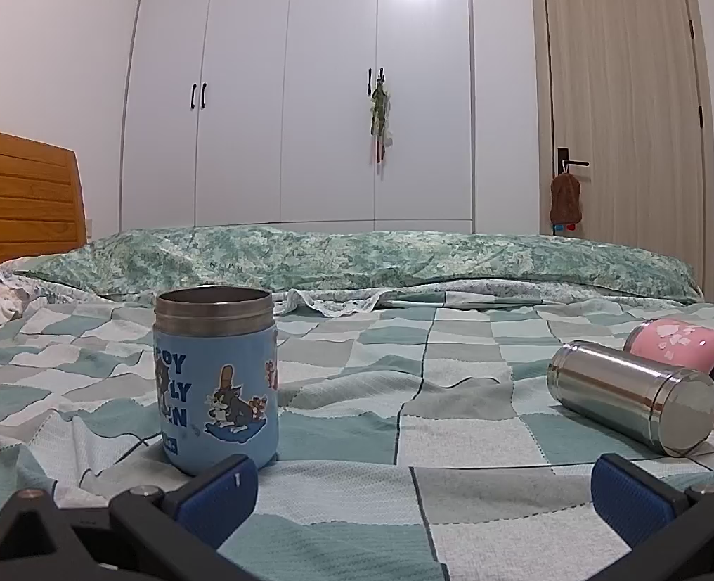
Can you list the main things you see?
Blue cartoon container, silver cylinder, pink container, checked bedding, white wardrobe, door
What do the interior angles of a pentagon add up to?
The interior angles of a pentagon add up to 540 degrees.
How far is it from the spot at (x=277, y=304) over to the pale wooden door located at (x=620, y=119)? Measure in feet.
~6.3 feet.
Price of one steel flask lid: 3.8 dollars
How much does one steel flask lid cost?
One steel flask lid costs 3.8 dollars.
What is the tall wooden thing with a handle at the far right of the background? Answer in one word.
Door
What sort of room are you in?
A bedroom
